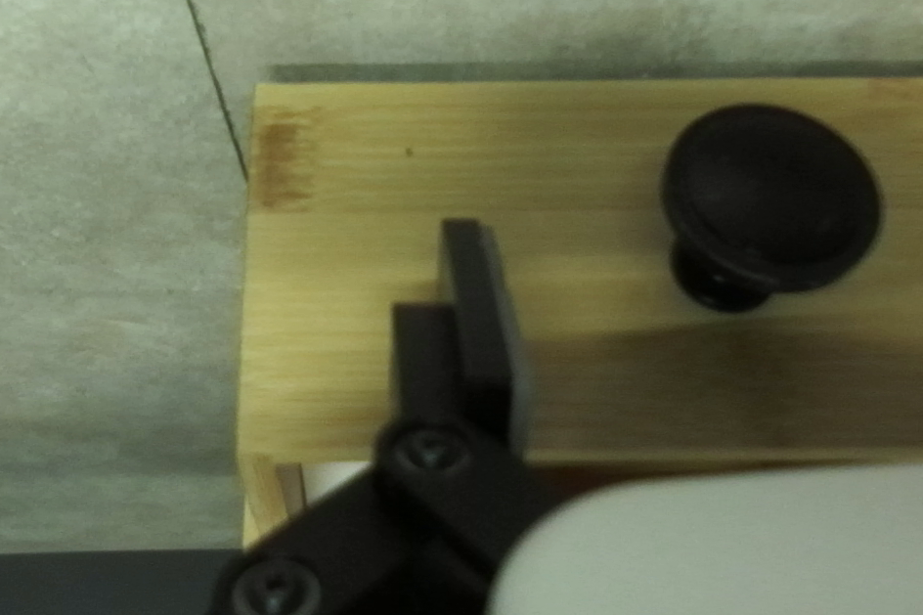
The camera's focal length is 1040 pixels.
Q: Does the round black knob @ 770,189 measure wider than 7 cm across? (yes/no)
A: no
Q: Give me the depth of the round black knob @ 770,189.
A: 15.9 cm
